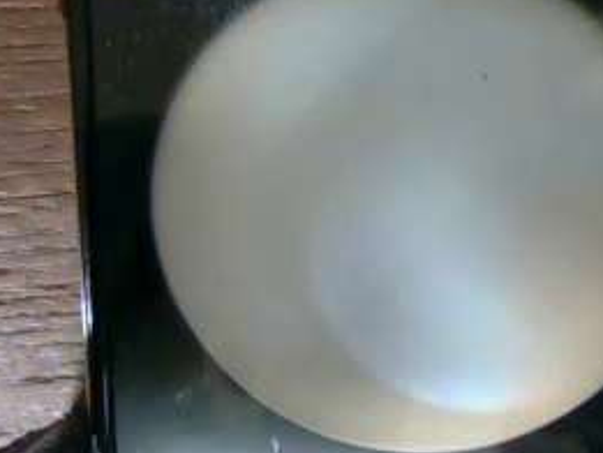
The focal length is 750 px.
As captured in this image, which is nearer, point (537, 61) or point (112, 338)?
point (537, 61)

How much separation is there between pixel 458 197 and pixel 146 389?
4.6 centimetres

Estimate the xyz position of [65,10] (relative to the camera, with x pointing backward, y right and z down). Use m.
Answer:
(-0.085, -0.024, -0.023)

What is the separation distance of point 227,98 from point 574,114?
1.45 inches

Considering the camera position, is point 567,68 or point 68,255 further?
point 68,255

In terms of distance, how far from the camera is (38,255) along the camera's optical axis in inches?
3.82

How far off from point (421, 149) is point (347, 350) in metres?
0.03

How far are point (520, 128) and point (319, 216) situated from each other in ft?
0.08

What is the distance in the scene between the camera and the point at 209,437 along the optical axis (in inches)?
3.91

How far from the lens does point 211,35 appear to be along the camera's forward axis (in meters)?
0.08

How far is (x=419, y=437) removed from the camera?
93mm

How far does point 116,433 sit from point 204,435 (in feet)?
0.04

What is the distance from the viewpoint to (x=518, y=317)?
0.278 ft

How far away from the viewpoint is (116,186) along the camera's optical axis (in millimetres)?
90

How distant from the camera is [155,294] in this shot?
3.68 inches

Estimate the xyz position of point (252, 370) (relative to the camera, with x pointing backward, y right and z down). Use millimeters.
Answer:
(-94, -5, 17)

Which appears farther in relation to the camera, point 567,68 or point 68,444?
point 68,444

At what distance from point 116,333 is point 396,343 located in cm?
3.3

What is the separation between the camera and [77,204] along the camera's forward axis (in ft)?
0.31

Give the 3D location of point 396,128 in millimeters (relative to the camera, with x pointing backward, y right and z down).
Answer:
(-80, 10, -10)

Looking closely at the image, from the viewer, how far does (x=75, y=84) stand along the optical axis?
0.09 m
